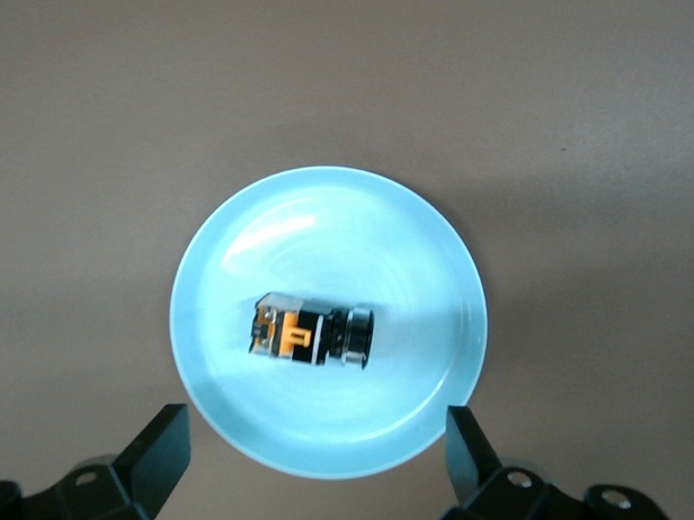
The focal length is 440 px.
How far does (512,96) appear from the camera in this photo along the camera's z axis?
253 millimetres

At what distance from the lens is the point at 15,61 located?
269mm

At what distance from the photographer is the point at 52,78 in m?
0.269

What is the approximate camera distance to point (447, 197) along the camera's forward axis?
0.261 m

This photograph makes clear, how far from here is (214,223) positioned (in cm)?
25.5

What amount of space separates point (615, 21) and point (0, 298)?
1.355 feet

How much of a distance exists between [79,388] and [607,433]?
0.340 metres

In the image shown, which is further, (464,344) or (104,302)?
(104,302)

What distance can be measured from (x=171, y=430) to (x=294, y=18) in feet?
0.760

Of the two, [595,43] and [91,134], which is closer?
[595,43]

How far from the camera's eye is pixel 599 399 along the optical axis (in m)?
0.265

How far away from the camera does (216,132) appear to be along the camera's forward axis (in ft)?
0.871

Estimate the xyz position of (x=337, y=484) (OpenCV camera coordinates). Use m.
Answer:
(-0.006, 0.146, 0.281)

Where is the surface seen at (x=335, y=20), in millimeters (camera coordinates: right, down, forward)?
(-7, -140, 255)

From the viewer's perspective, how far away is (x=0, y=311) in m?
0.284

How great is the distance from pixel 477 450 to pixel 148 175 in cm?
24.4

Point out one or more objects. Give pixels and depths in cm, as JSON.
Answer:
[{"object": "plate", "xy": [207, 384], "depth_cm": 26.8}]
